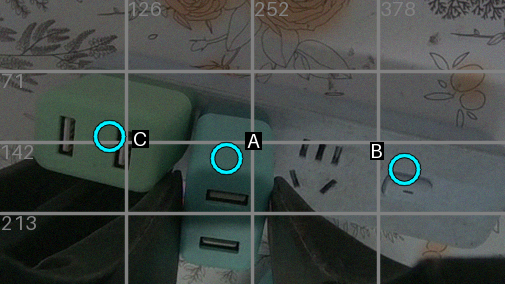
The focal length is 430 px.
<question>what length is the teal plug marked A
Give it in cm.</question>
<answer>5.1</answer>
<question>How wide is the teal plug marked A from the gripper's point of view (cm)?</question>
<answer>2.5</answer>
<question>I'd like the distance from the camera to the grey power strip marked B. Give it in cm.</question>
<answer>16.3</answer>
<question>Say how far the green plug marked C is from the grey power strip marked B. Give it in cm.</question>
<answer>10.8</answer>
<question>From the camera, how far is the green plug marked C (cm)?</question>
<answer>12.7</answer>
